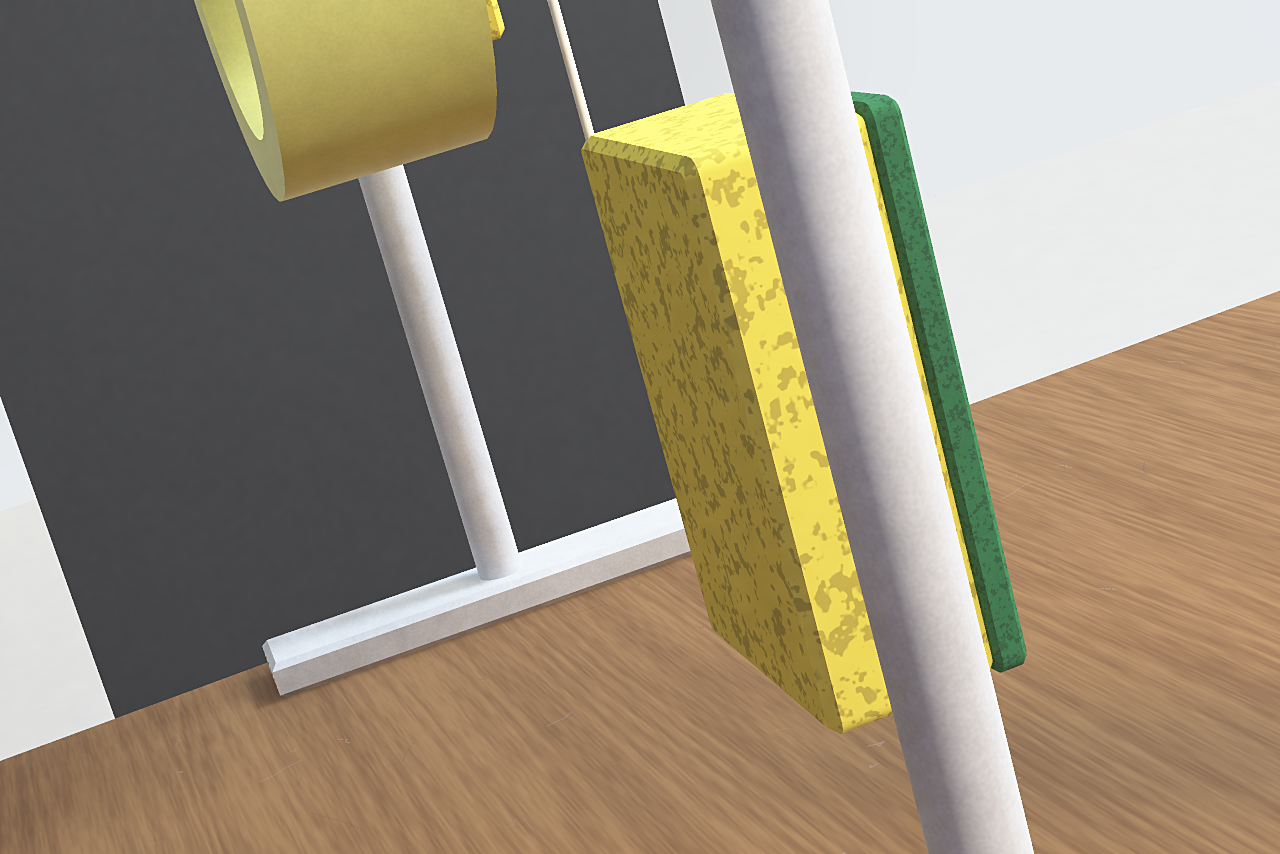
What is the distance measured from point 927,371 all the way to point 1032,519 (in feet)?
1.033

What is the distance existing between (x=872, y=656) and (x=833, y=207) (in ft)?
0.353

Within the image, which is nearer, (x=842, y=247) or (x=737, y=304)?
(x=842, y=247)

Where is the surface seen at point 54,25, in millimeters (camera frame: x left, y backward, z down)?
(375, -1390, -257)

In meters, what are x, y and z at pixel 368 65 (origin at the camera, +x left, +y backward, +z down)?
(0.056, -0.443, -0.074)

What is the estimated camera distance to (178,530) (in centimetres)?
146.9

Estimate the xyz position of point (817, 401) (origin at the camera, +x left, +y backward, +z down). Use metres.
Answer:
(-0.023, -0.287, -0.003)

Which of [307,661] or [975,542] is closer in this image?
[975,542]

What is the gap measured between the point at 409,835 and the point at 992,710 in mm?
289

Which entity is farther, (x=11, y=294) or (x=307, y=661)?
(x=11, y=294)

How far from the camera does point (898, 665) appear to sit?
0.965ft

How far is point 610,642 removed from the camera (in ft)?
2.143

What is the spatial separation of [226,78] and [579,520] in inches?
41.80

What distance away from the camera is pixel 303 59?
0.437m

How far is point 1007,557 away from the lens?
0.633m

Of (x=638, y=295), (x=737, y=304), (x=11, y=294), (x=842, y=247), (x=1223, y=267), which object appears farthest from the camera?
(x=1223, y=267)

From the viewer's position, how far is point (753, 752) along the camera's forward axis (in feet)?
1.804

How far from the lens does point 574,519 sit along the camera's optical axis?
5.117 feet

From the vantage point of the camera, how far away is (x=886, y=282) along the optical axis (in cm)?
28.1

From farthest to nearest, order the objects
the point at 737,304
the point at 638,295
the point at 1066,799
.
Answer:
the point at 1066,799, the point at 638,295, the point at 737,304

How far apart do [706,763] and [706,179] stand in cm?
24.8

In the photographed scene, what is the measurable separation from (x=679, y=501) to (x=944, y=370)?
0.245 feet

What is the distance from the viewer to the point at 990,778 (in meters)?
0.297
